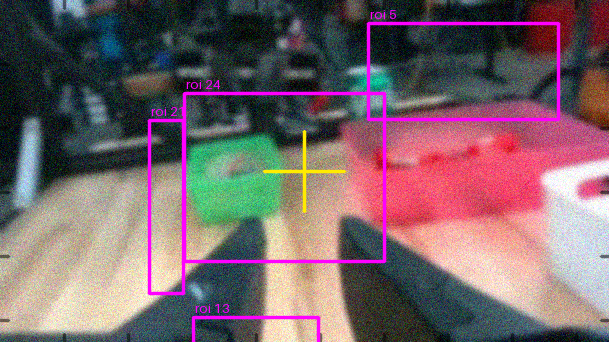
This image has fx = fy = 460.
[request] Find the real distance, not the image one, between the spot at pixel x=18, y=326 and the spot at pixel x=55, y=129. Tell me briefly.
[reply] Straight line: 41.8 cm.
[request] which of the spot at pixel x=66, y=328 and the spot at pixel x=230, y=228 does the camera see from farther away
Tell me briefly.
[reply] Probably the spot at pixel x=230, y=228.
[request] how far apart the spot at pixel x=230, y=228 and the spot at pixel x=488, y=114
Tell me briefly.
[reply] Around 37.7 cm.
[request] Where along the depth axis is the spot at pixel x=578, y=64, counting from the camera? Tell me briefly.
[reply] 339.8 cm, roughly.
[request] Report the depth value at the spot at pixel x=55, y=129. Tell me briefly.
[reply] Looks like 71.0 cm.
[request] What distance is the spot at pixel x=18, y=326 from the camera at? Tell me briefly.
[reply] Estimated at 38.0 cm.
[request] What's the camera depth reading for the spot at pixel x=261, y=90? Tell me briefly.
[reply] Roughly 52.9 cm from the viewpoint.
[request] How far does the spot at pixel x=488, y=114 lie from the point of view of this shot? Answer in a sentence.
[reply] I'd estimate 62.8 cm.
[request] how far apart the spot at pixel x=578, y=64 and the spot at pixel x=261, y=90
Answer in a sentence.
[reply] That's roughly 357.1 cm.
